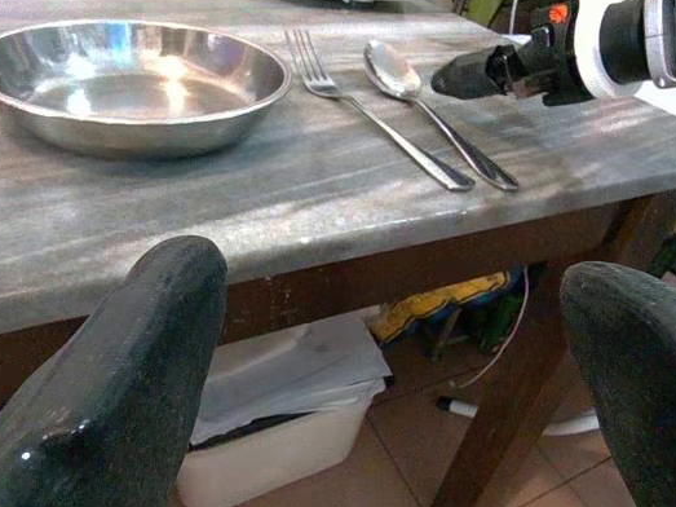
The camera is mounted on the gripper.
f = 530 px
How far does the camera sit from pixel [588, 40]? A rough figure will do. 27 cm.
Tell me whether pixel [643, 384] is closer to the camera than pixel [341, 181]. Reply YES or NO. YES.
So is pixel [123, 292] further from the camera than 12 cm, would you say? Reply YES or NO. NO.
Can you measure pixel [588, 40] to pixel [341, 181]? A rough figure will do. 15 cm.
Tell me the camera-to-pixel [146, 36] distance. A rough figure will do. 32 cm.
